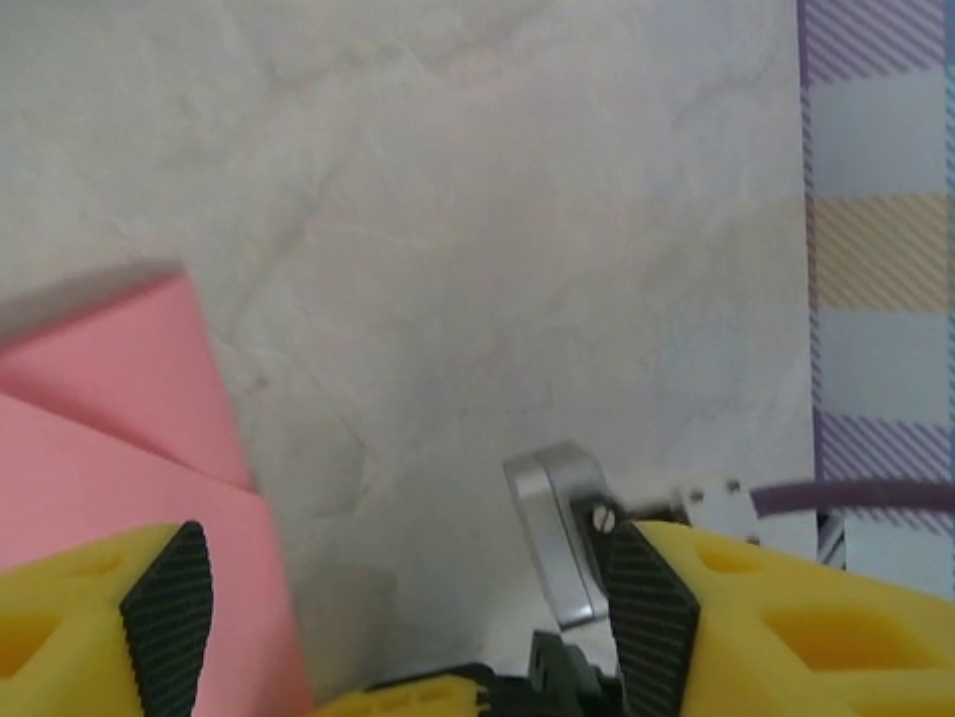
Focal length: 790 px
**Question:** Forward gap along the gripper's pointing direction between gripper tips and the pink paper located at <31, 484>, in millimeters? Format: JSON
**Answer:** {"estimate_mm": 63}

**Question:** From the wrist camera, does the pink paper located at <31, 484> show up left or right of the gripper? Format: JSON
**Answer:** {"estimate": "left"}

